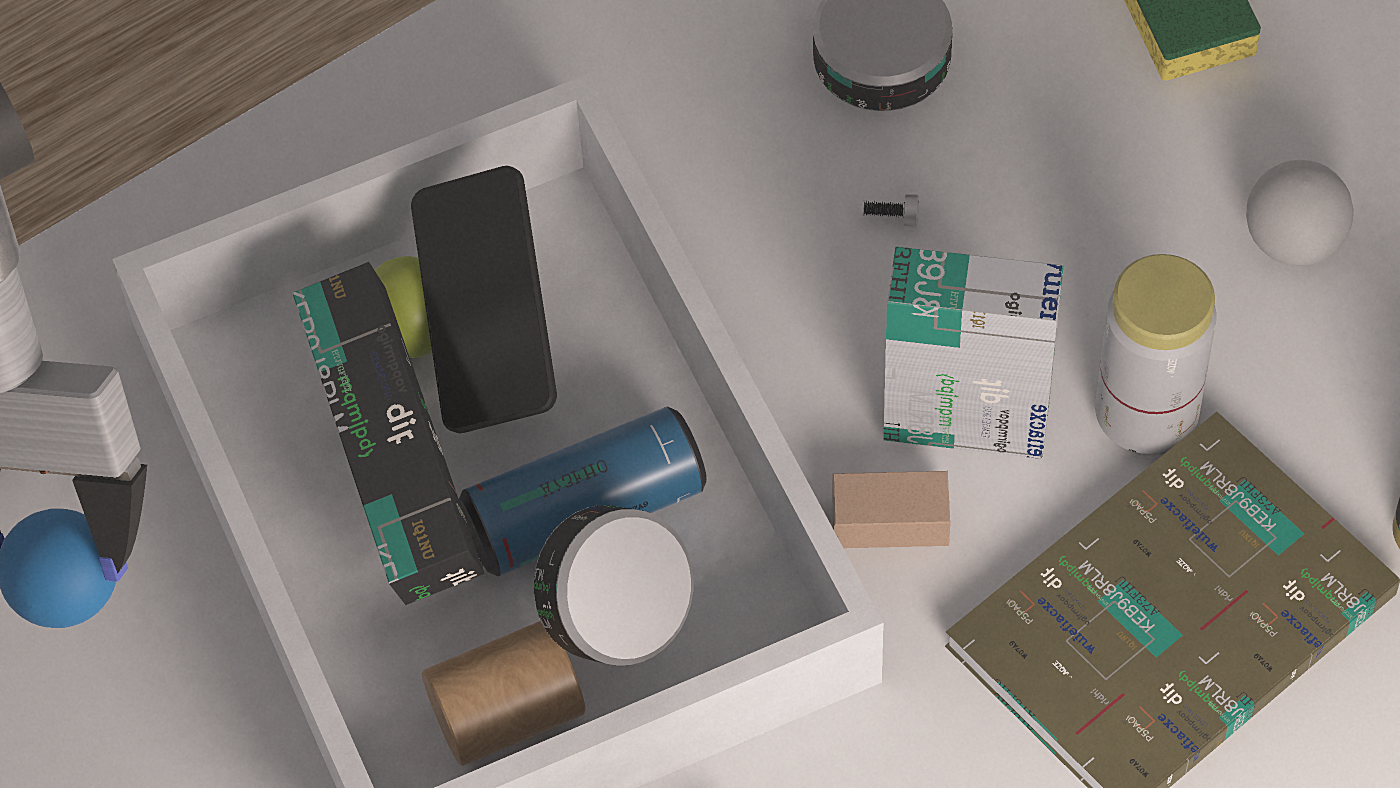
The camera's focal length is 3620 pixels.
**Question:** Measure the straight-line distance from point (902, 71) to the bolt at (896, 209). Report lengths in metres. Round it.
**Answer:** approx. 0.1 m

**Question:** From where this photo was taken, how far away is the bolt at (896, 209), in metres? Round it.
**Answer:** approx. 2.2 m

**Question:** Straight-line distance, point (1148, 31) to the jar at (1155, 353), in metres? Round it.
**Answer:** approx. 0.3 m

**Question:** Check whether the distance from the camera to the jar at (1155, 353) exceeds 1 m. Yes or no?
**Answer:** yes

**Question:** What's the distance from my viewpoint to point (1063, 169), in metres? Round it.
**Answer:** approx. 2.2 m

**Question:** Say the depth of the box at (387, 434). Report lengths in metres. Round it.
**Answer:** approx. 2.0 m

